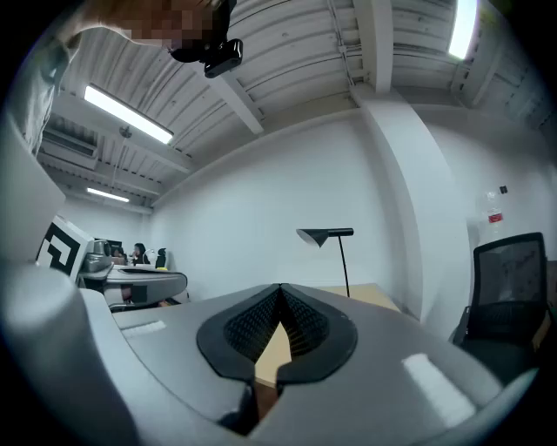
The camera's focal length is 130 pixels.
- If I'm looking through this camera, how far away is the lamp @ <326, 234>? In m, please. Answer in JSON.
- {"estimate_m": 0.66}
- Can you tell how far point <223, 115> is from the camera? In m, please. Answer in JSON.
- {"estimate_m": 1.58}
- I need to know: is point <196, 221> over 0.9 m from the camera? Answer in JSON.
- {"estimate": true}
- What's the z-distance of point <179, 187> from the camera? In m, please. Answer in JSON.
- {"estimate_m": 2.74}
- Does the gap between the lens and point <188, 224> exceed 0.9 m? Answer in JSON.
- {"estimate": true}
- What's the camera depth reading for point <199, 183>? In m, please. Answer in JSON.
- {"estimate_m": 2.30}
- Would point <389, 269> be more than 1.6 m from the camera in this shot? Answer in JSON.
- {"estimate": false}
